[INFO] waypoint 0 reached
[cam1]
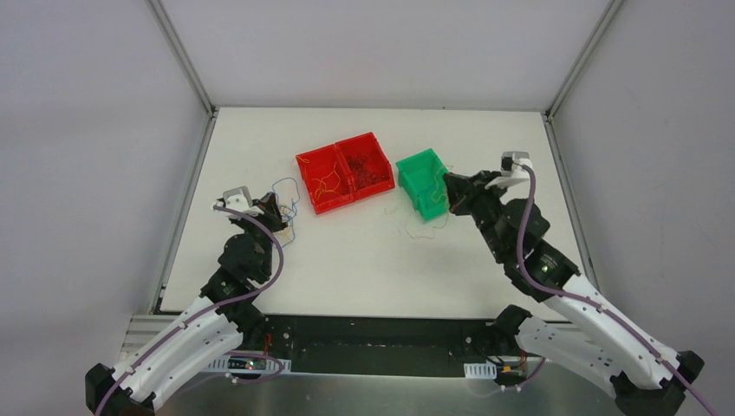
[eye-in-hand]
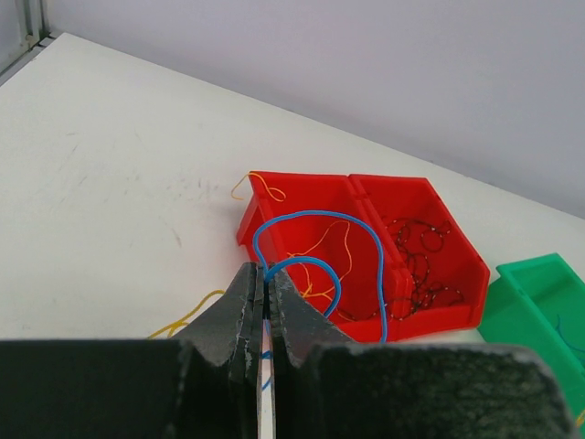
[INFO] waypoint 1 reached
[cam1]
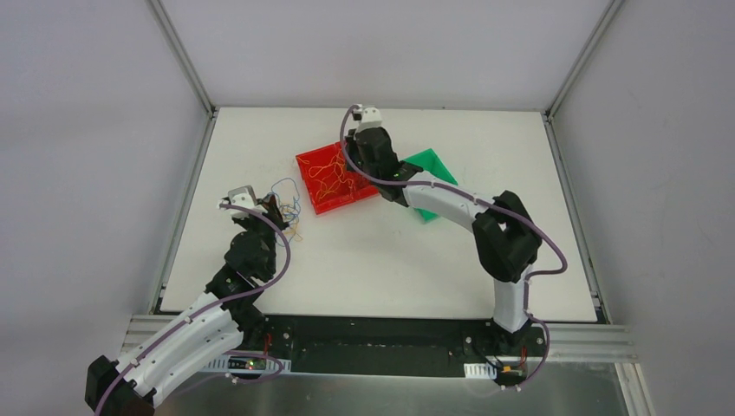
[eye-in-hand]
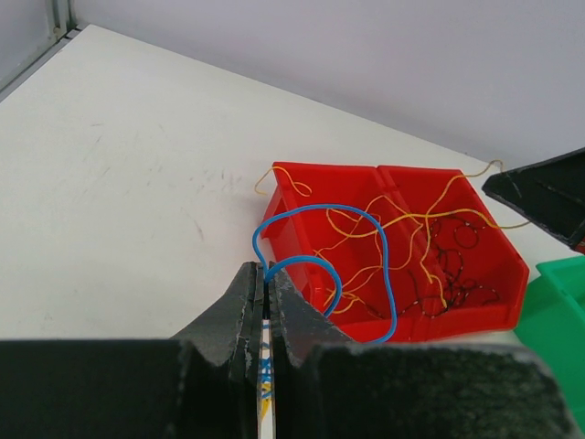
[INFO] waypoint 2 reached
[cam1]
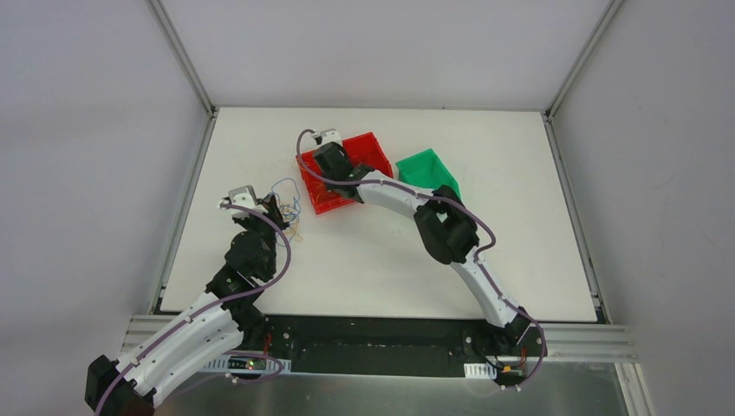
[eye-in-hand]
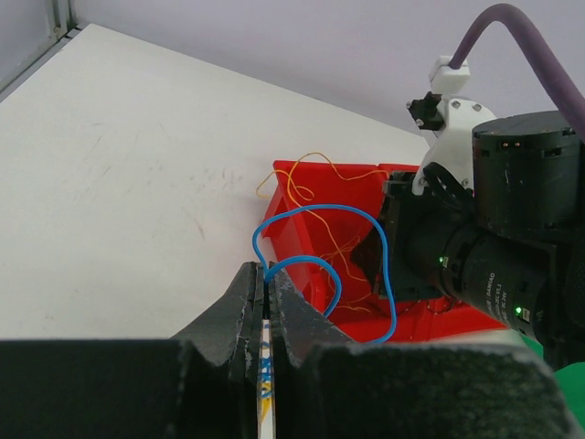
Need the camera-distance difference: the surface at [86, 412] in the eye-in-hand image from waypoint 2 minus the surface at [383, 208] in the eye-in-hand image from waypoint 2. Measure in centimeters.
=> -29
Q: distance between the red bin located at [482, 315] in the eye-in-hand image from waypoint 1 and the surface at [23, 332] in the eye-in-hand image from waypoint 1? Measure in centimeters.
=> 41
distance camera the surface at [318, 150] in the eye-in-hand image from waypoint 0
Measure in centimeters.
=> 61
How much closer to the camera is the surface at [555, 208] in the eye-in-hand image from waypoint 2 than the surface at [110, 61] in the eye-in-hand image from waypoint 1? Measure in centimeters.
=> 35
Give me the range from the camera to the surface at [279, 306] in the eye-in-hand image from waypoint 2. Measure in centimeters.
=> 10
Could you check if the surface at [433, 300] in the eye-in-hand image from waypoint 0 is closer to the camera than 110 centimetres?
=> Yes
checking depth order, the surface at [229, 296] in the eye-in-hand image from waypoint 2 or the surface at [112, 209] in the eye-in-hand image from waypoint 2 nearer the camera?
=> surface at [229, 296] in the eye-in-hand image from waypoint 2
